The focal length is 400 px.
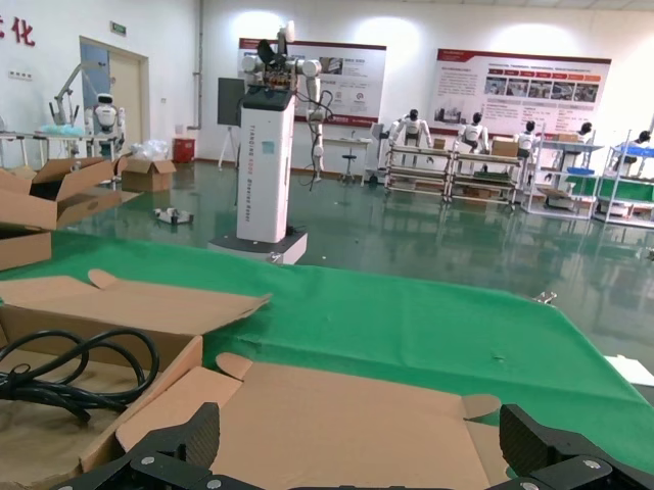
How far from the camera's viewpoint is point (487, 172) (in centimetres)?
608.2

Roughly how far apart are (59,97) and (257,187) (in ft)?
12.61

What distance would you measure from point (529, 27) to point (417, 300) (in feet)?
22.44

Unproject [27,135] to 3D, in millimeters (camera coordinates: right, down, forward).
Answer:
(-3073, -1143, 4024)

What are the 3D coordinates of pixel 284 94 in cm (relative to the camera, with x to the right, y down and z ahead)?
(-27.9, -95.8, 249.8)

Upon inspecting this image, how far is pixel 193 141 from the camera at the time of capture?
22.994 ft

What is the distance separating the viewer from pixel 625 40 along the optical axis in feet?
18.89

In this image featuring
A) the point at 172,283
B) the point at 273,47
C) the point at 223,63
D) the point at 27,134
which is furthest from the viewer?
the point at 223,63

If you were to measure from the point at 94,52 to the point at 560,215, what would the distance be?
6.80m

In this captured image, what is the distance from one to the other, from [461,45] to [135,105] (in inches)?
199.86

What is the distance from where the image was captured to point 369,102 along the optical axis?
21.576 ft

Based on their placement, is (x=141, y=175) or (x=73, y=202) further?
(x=141, y=175)

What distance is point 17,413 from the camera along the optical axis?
36.9cm

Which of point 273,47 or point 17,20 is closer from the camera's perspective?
point 273,47

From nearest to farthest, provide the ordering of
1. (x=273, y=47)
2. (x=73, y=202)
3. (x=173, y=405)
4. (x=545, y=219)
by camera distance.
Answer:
(x=173, y=405) → (x=73, y=202) → (x=273, y=47) → (x=545, y=219)

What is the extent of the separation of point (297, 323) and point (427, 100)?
657.7 centimetres

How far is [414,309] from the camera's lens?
2.181ft

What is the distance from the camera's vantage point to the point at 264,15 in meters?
6.47

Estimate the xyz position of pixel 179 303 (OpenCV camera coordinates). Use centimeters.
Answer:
(-22.2, 8.4, 59.3)

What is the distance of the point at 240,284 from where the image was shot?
2.353 feet

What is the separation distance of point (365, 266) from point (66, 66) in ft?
15.07

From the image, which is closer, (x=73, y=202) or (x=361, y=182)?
(x=73, y=202)

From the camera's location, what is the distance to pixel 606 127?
603.3 cm
